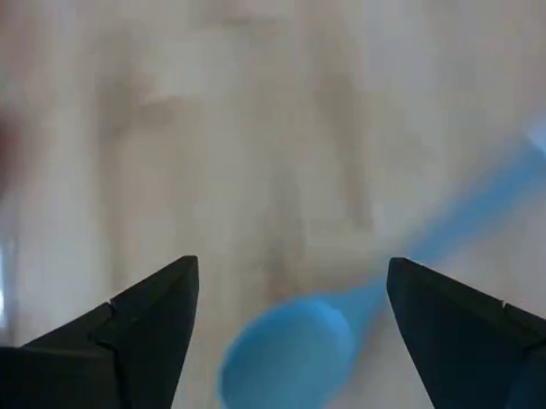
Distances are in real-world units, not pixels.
Report the point-to-point distance between the spot at pixel 25,132 and the spot at pixel 110,78. Reply in plain English.

Roughly 78 millimetres in a straight line.

In the actual world, the spot at pixel 466,186 is how far from the spot at pixel 228,335? Reply in plain English.

My estimate is 161 millimetres.

Quick one: how much further out is the spot at pixel 110,78 than the spot at pixel 228,335? Reply in plain English.

36 millimetres.

What's the depth to the spot at pixel 419,33? Reply in plain English.

The camera is 219 millimetres from the spot at pixel 419,33.

Which of these two is further from the camera: the spot at pixel 25,132, the spot at pixel 466,186? Reply in plain English.

The spot at pixel 25,132 is deeper.

Guess how far the spot at pixel 247,238 is from the lens. Reply in plain English.

225 millimetres from the camera.

